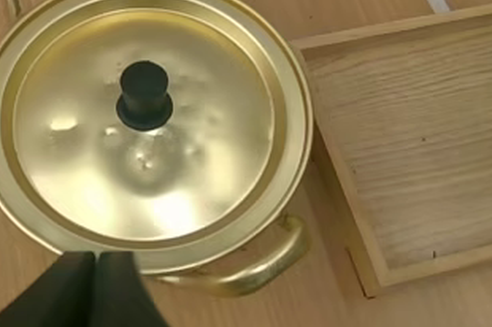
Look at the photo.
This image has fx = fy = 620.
Measured along its longest side, the black knob at pixel (x=146, y=97) is about 0.03m.
